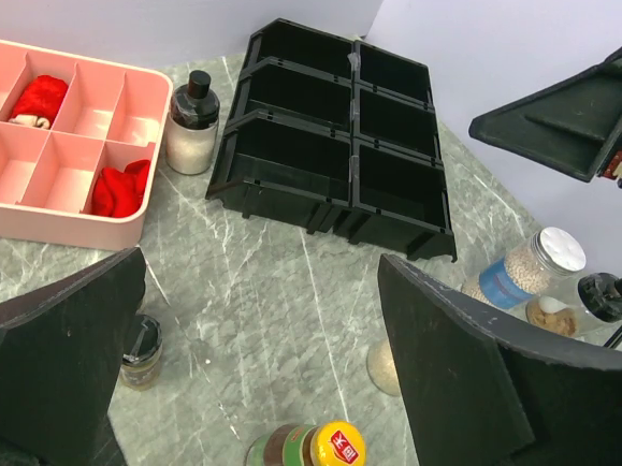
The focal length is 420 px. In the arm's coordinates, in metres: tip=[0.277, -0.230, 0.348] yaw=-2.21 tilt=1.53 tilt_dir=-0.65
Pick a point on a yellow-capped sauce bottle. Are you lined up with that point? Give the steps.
Yellow-capped sauce bottle: at (334, 443)
Where the gripper would land, going straight down: (181, 428)
Gap right in the image ≈ 0.082 m
Gap up in the image ≈ -0.035 m
Image right, in the arm's axes = (cos(yaw), sin(yaw)) = (cos(-2.21), sin(-2.21)) = (-0.597, -0.803)
Image up, in the arm's axes = (-sin(yaw), cos(yaw)) = (0.803, -0.597)
Move = gap right × image right + gap up × image up = 0.082 × (-0.597, -0.803) + (-0.035) × (0.803, -0.597) = (-0.077, -0.045) m
Target = tip + move = (0.277, -0.230) + (-0.077, -0.045) = (0.200, -0.275) m
Length of the move = √((-0.077)² + (-0.045)²) = 0.089 m
Lined up (within 0.02 m)? 0.089 ≥ 0.02, so no
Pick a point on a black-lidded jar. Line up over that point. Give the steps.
Black-lidded jar: at (190, 130)
Where the gripper would land, going straight down: (181, 428)
Gap right in the image ≈ -0.040 m, after correcting for the viewing angle (in raw pixels, the point is right of the landing spot)
Gap up in the image ≈ 0.308 m
Image right, in the arm's axes = (cos(yaw), sin(yaw)) = (cos(-2.21), sin(-2.21)) = (-0.597, -0.803)
Image up, in the arm's axes = (-sin(yaw), cos(yaw)) = (0.803, -0.597)
Move = gap right × image right + gap up × image up = -0.040 × (-0.597, -0.803) + 0.308 × (0.803, -0.597) = (0.271, -0.152) m
Target = tip + move = (0.277, -0.230) + (0.271, -0.152) = (0.548, -0.382) m
Length of the move = √(0.271² + (-0.152)²) = 0.311 m
Lined up to begin with (within 0.02 m)? 0.311 ≥ 0.02, so no
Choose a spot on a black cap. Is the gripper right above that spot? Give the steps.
Black cap: at (200, 79)
Where the gripper would land, going straight down: (181, 428)
Gap right in the image ≈ -0.039 m, after correcting for the viewing angle (in raw pixels, the point is right of the landing spot)
Gap up in the image ≈ 0.329 m
Image right, in the arm's axes = (cos(yaw), sin(yaw)) = (cos(-2.21), sin(-2.21)) = (-0.597, -0.803)
Image up, in the arm's axes = (-sin(yaw), cos(yaw)) = (0.803, -0.597)
Move = gap right × image right + gap up × image up = -0.039 × (-0.597, -0.803) + 0.329 × (0.803, -0.597) = (0.287, -0.165) m
Target = tip + move = (0.277, -0.230) + (0.287, -0.165) = (0.564, -0.395) m
Length of the move = √(0.287² + (-0.165)²) = 0.331 m
Lined up (within 0.02 m)? 0.331 ≥ 0.02, so no
